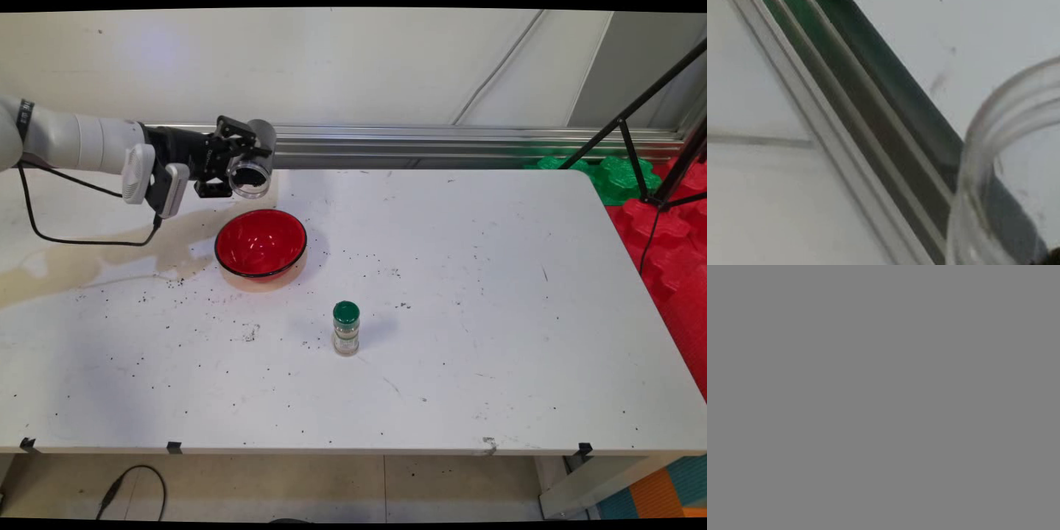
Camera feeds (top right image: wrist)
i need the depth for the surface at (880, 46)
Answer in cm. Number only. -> 79.0
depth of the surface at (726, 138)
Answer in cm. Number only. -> 73.3
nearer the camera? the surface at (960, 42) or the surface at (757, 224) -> surface at (960, 42)
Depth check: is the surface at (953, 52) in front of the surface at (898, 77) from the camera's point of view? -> Yep.
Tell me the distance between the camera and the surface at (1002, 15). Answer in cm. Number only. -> 41.6
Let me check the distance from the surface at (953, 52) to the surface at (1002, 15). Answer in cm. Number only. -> 5.4
